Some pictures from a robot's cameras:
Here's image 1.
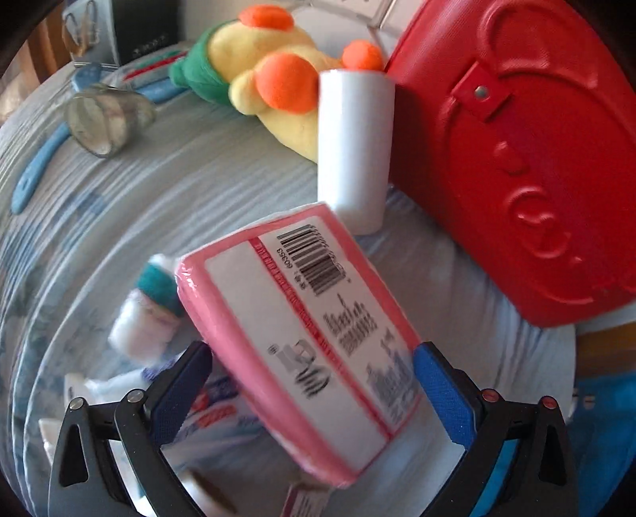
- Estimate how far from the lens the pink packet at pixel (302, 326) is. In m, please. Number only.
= 0.093
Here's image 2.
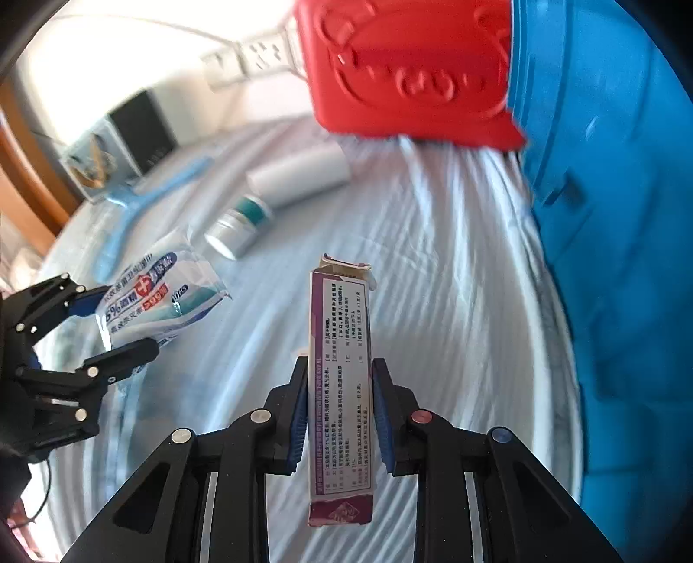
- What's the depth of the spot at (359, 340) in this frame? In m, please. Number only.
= 0.113
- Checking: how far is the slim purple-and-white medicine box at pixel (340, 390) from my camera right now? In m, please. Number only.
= 0.099
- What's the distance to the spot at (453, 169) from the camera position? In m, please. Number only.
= 0.266
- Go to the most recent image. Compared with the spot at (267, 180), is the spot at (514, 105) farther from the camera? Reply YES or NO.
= NO
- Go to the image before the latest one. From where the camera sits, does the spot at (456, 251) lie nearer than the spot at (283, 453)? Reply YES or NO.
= NO
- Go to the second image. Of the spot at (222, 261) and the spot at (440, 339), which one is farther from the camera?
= spot at (222, 261)
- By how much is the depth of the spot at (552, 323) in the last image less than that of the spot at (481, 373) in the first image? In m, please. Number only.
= 0.025
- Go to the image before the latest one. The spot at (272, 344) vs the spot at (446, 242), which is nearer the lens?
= spot at (272, 344)
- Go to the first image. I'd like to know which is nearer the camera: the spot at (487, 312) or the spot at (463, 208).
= spot at (463, 208)
